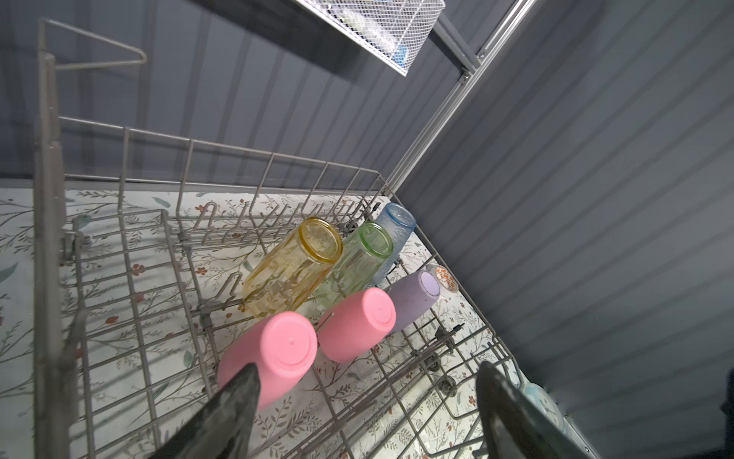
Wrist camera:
If a function returns true when its first argument is farther from the camera, does `check(the lilac tumbler seen at (414, 293), the pink cup seen at (279, 345))` return true?
Answer:
yes
Turned a quarter turn clockwise, would the lilac tumbler seen at (414, 293) sit above the pink cup seen at (279, 345) in the picture?
Answer:
no
Which side of the lilac tumbler seen at (414, 293), left or right in the camera view, faces away from the pink cup seen at (279, 345)?
Answer:
right
Switching sharp focus from the lilac tumbler seen at (414, 293) to the pink cup seen at (279, 345), should the focus distance move nearer or farther?
Answer:
nearer
